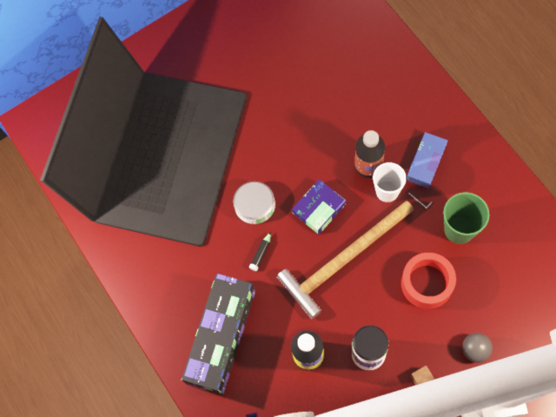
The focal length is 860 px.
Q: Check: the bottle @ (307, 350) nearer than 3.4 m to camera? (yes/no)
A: Yes.
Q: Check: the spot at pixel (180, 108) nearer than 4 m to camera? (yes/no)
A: Yes.
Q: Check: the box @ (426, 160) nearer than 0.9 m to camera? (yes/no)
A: No.
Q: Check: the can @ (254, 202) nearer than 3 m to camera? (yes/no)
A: Yes.
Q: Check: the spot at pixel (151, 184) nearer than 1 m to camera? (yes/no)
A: No.
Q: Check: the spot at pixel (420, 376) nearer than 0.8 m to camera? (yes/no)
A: No.
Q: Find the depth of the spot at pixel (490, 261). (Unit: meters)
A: Around 1.73 m.
